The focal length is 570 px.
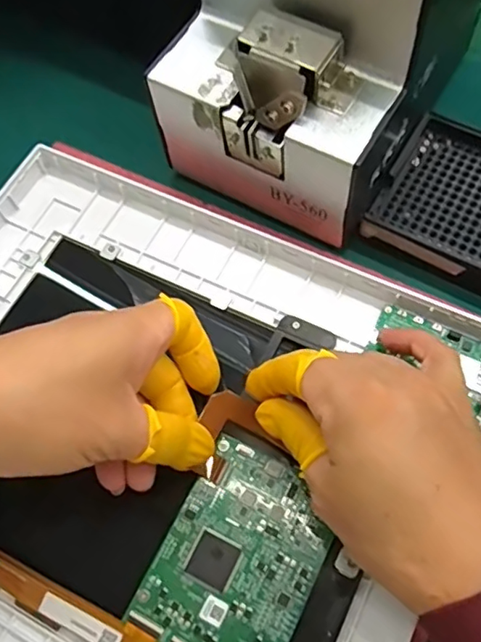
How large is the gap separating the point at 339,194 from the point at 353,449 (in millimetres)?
140

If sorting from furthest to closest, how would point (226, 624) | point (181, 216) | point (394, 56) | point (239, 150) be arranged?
point (181, 216) > point (239, 150) > point (394, 56) > point (226, 624)

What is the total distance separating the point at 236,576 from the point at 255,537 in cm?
1.9

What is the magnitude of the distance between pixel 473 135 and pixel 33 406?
11.98 inches

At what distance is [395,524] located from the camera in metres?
0.193

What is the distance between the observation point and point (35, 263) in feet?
1.128

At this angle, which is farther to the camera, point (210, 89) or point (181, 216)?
point (181, 216)

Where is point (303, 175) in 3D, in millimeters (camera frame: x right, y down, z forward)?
(33, -76, 297)

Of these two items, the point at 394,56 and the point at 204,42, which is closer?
the point at 394,56

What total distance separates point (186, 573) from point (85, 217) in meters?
0.217

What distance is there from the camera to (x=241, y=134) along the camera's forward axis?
29.9cm

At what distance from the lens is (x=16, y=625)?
26.3cm

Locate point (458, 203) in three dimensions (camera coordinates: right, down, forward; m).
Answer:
(0.129, -0.069, 0.333)

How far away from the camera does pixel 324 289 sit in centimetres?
32.2

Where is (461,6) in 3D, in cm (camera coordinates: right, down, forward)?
(12.9, -18.3, 33.2)

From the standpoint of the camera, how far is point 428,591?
0.186m

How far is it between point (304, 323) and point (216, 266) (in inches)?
2.53

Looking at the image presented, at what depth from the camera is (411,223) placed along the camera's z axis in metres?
0.329

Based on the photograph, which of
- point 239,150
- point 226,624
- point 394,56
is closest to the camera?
point 226,624

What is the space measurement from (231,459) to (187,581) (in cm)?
5.8

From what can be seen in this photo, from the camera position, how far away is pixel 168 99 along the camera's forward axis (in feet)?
1.023

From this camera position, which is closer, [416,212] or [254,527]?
[254,527]

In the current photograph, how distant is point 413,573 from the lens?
0.189 m
